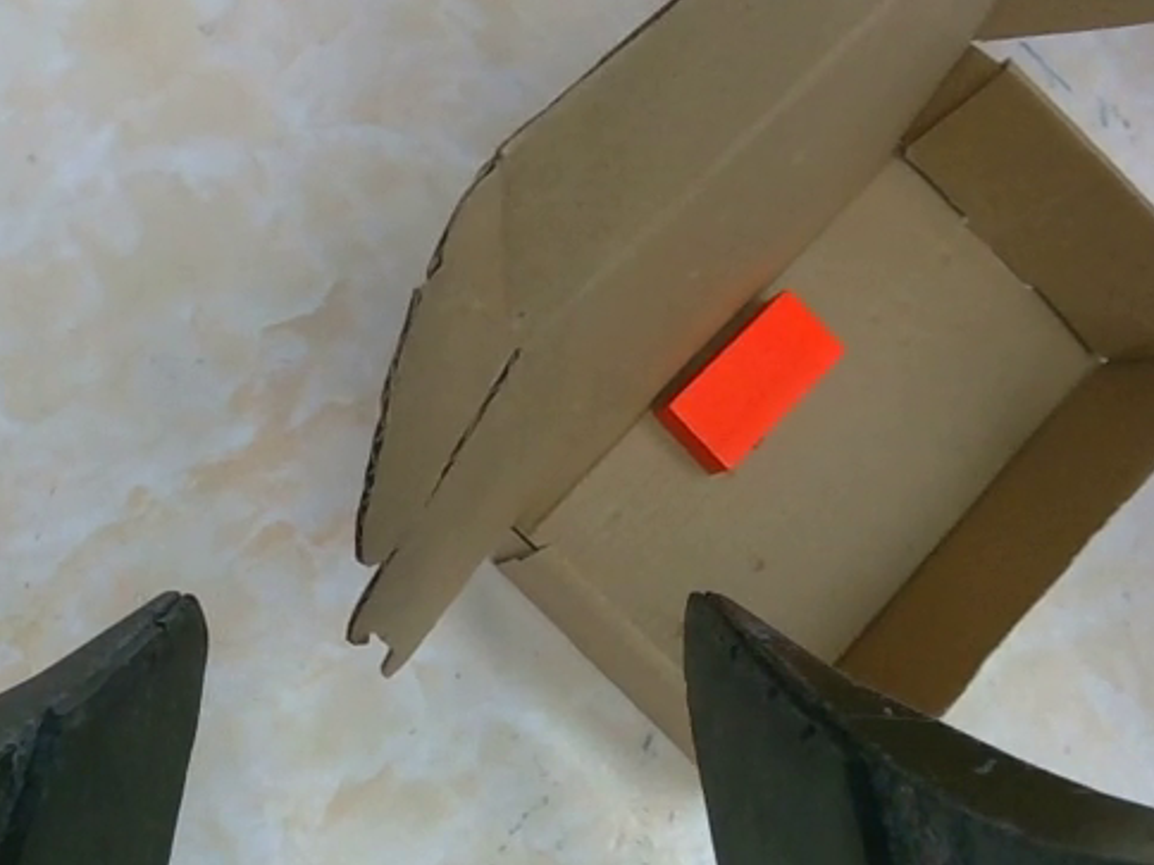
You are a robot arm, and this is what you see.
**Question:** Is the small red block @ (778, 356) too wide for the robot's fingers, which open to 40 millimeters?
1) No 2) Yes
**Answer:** 1

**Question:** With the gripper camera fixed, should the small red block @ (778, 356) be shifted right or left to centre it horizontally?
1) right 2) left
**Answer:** 2

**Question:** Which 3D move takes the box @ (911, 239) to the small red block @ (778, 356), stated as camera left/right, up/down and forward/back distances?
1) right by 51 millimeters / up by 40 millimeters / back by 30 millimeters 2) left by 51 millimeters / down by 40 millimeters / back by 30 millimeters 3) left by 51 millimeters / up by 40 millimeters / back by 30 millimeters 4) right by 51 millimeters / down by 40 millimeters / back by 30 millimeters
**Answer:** 2

